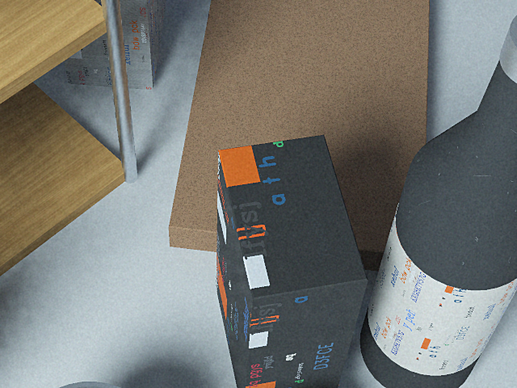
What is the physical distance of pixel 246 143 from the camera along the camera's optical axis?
2.339 ft

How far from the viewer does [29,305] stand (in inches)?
26.27

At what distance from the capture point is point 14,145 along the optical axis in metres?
0.723

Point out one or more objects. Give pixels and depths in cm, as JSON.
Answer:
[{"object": "box", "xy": [286, 264], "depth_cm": 50.7}]

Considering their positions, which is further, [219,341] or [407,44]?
[407,44]

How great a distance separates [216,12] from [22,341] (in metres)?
0.293

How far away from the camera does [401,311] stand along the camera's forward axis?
0.566 metres

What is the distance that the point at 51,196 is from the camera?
701 mm

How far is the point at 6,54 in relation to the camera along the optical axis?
0.565 meters

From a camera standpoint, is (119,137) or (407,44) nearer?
(119,137)

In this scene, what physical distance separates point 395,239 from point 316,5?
0.999 feet

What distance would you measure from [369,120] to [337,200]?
0.691ft

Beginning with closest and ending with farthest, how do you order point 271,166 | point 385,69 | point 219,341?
point 271,166, point 219,341, point 385,69

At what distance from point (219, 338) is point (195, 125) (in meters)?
0.156

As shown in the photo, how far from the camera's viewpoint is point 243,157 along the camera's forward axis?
0.542 meters

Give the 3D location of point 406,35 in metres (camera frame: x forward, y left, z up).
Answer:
(0.775, -0.114, 0.121)

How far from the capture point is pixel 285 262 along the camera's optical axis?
1.666 ft

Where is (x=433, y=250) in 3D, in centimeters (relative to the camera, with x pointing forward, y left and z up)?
(50.1, -8.7, -2.8)
